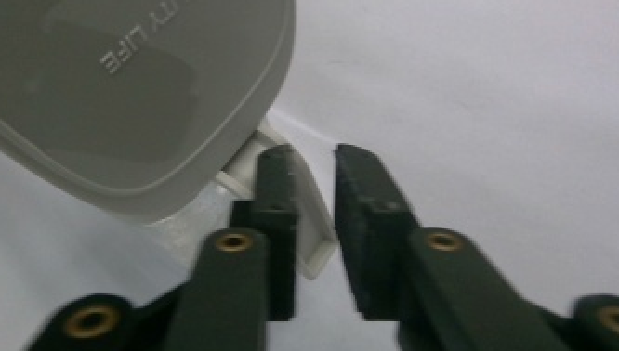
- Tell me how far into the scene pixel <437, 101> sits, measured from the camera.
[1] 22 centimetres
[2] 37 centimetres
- 1
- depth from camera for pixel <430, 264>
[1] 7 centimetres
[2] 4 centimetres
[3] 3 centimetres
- 1
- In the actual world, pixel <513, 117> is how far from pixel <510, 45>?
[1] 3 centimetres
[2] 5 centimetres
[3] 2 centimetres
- 2
